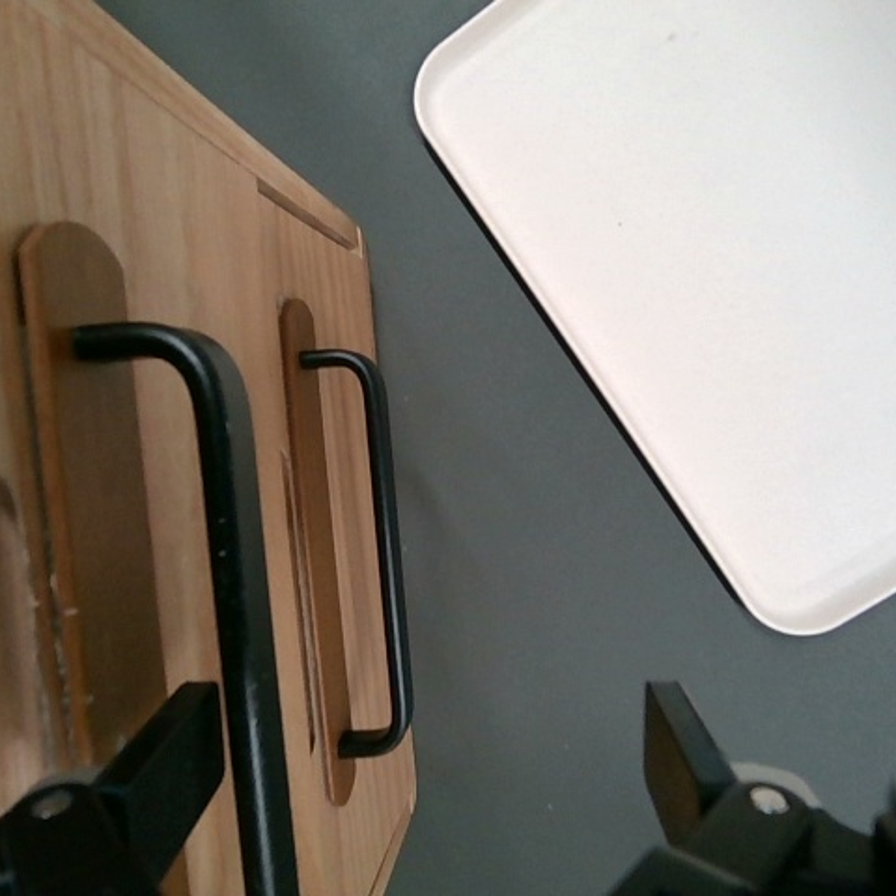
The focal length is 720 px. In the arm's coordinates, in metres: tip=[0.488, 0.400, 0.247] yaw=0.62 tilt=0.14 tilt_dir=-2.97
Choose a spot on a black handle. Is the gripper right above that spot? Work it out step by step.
Black handle: pixel (359, 745)
Going straight down, the gripper lands at: (513, 509)
Gap right in the picture ≈ -0.055 m
Gap up in the picture ≈ -0.077 m
Picture right, in the arm's axes = (cos(yaw), sin(yaw)) = (cos(0.62), sin(0.62)) = (0.814, 0.581)
Picture up, in the arm's axes = (-sin(yaw), cos(yaw)) = (-0.581, 0.814)
Move = gap right · picture right + gap up · picture up = -0.055 · (0.814, 0.581) + (-0.077) · (-0.581, 0.814) = (0.000, -0.095) m
Target = tip + move = (0.488, 0.400) + (0.000, -0.095) = (0.488, 0.305) m
Distance to move = √(0.000² + (-0.095)²) = 0.095 m
Lined up (within 0.02 m)? 0.095 ≥ 0.02, so no
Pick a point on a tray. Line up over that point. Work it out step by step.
Tray: pixel (773, 213)
Going straight down, the gripper lands at: (513, 509)
Gap right in the picture ≈ 0.141 m
Gap up in the picture ≈ 0.158 m
Picture right, in the arm's axes = (cos(yaw), sin(yaw)) = (cos(0.62), sin(0.62)) = (0.814, 0.581)
Picture up, in the arm's axes = (-sin(yaw), cos(yaw)) = (-0.581, 0.814)
Move = gap right · picture right + gap up · picture up = 0.141 · (0.814, 0.581) + 0.158 · (-0.581, 0.814) = (0.023, 0.211) m
Target = tip + move = (0.488, 0.400) + (0.023, 0.211) = (0.511, 0.611) m
Distance to move = √(0.023² + 0.211²) = 0.212 m
Lined up before moving (within 0.02 m)? 0.212 ≥ 0.02, so no
